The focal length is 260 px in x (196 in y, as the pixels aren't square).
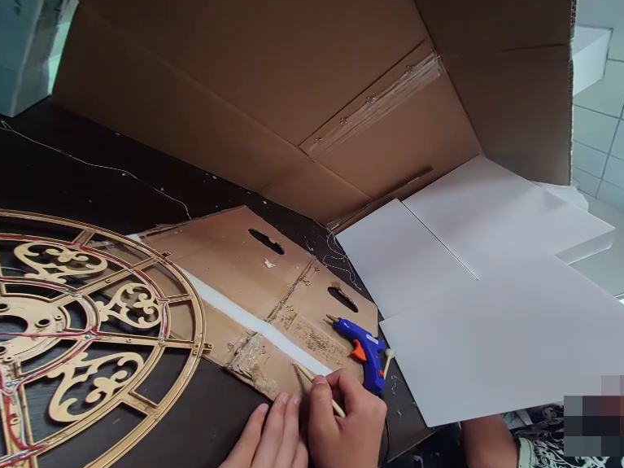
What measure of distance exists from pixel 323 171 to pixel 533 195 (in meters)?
0.417

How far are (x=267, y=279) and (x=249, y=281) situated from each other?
3.3 cm

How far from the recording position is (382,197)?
2.226ft

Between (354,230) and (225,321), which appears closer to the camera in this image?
(225,321)

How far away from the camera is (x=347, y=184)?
0.630 m

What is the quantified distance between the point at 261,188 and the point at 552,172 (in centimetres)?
60.7

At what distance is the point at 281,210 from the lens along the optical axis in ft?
2.155

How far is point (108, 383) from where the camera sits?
0.603ft

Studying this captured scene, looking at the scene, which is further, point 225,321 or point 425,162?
point 425,162

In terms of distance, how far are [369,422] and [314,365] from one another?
0.344ft

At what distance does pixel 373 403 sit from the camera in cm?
23.0

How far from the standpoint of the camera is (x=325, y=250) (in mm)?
632

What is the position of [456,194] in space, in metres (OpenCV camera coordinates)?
(0.341, -0.123, 0.601)

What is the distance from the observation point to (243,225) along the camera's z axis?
18.57 inches

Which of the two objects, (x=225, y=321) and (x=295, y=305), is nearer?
(x=225, y=321)

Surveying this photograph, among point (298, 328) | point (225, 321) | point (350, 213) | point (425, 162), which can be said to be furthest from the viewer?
point (350, 213)

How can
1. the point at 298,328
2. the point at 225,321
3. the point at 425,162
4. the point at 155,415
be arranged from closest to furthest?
the point at 155,415
the point at 225,321
the point at 298,328
the point at 425,162

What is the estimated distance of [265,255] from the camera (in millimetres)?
440

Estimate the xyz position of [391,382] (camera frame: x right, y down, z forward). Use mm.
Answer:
(131, 325, 393)

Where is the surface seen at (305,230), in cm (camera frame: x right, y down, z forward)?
(-1.6, -1.0, 66.0)

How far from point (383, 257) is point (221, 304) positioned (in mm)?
435

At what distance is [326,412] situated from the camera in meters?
0.227

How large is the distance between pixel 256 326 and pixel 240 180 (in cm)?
43.5
